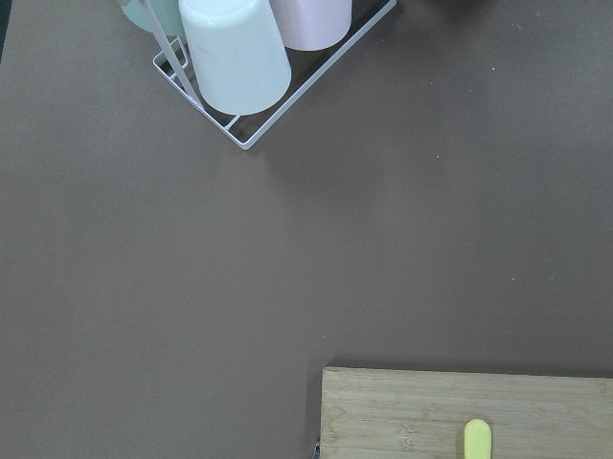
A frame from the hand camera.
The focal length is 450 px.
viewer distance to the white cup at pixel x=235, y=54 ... 30.4 centimetres
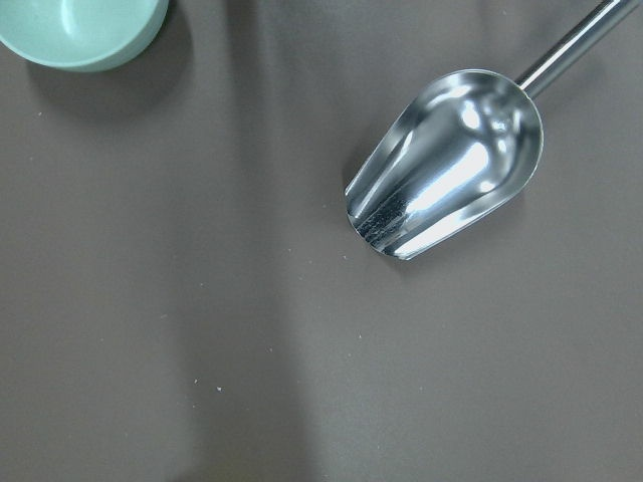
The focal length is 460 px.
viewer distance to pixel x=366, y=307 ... 36.5 centimetres
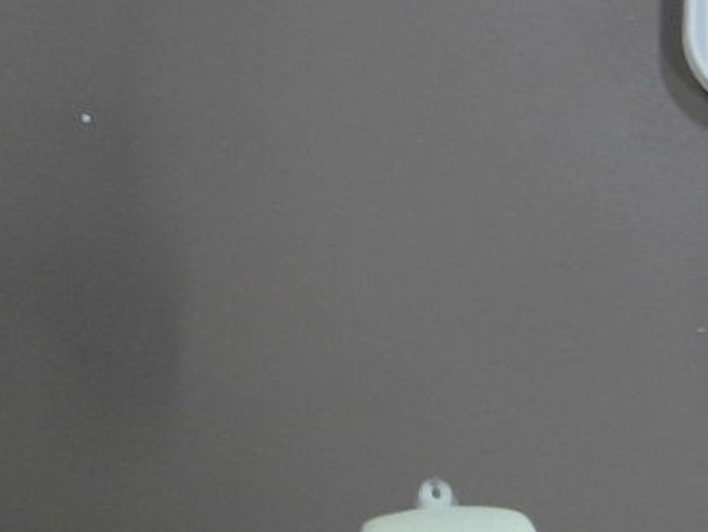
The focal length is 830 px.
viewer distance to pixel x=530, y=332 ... 33.4 centimetres
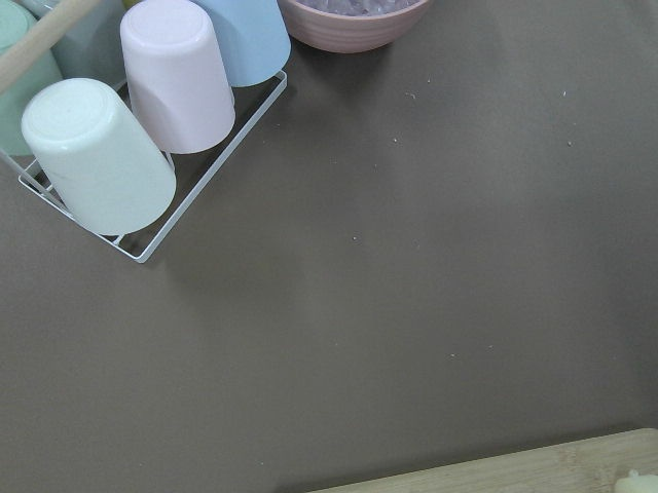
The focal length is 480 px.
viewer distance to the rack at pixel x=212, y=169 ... 43.6 centimetres
